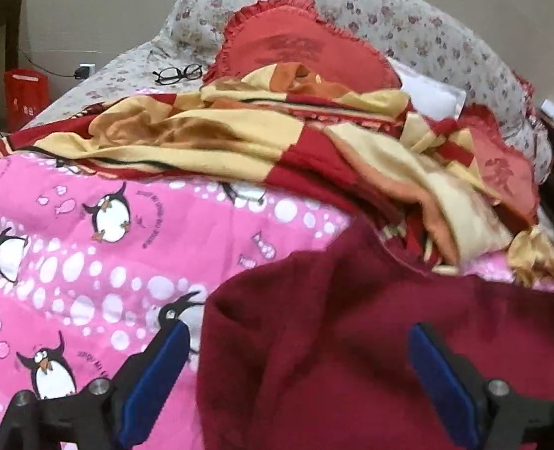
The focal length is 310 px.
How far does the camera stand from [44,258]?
0.19 m

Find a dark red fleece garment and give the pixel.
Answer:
(359,372)

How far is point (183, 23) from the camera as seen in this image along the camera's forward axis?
2.030ft

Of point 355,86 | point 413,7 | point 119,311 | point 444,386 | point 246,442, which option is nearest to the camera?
point 444,386

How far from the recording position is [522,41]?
0.75m

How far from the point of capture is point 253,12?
0.60m

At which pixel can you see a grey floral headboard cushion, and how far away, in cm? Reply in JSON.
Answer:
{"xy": [385, 15], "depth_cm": 61.4}

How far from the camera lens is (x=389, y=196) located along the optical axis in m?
0.29

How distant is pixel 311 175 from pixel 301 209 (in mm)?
36

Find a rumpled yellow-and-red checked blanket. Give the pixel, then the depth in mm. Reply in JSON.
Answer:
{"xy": [259, 138], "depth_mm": 291}

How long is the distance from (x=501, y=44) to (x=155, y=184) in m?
1.31

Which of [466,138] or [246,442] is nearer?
[246,442]

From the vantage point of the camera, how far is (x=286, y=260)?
0.20m

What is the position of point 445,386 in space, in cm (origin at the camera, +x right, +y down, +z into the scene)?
(5.1, 4.9, 7.3)

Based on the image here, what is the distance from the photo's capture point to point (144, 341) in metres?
0.19

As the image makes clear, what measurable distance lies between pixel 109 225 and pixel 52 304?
0.249ft

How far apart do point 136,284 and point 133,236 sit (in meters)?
0.04

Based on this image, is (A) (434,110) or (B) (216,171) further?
(A) (434,110)

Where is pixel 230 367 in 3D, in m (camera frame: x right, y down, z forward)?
(-0.028, 0.082, 0.162)

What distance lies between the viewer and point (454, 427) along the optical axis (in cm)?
6.2
